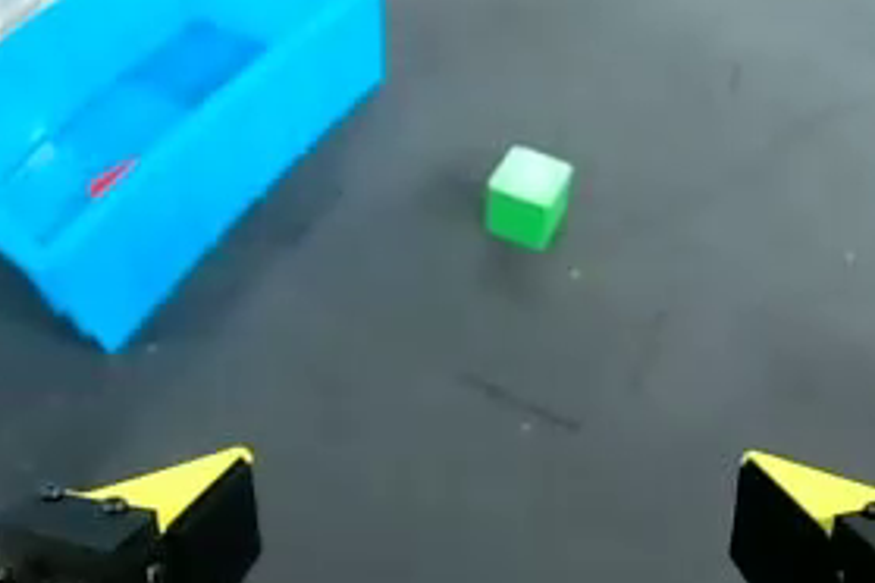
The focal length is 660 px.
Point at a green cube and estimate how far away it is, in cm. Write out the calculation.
Location: (525, 192)
Endpoints: (509, 241), (544, 154)
Apparent size = sqrt((544 - 509)^2 + (241 - 154)^2) = 94 px
Physical size: about 4.2 cm
Depth = focal length * physical size / apparent size = 660 * 4.2 / 94 = 29.5 cm
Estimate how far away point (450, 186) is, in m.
0.325
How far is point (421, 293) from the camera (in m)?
0.281
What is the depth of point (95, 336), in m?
0.233
